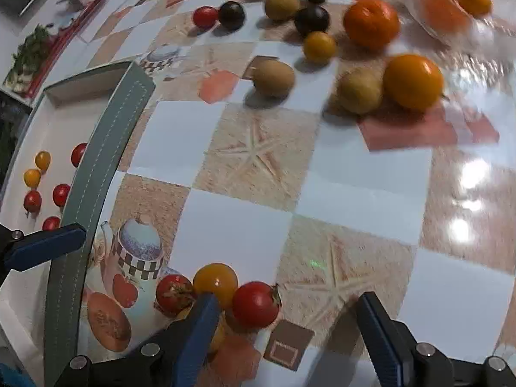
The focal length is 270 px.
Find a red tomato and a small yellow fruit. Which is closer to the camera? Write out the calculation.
Red tomato: pixel (256, 302), depth: about 11.6 cm
Small yellow fruit: pixel (318, 45), depth: about 13.7 cm
Depths: 11.6 < 13.7
Closer to the camera: red tomato
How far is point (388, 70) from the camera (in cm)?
11.9
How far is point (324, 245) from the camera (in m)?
0.133
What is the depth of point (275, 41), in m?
0.165
